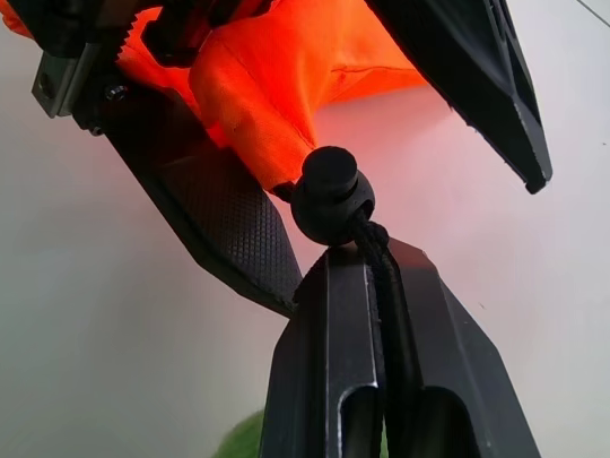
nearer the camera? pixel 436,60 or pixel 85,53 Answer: Pixel 436,60 sits closer.
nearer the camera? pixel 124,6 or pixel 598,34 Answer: Pixel 124,6 sits closer.
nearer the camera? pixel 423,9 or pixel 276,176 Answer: Pixel 423,9 sits closer.
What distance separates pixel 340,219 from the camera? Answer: Looks like 3.4 inches.
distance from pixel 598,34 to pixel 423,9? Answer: Roughly 10.4 inches in a straight line.
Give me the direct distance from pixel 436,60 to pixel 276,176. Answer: Roughly 1.8 inches.
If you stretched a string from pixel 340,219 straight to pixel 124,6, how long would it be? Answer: Best guess: 2.2 inches.
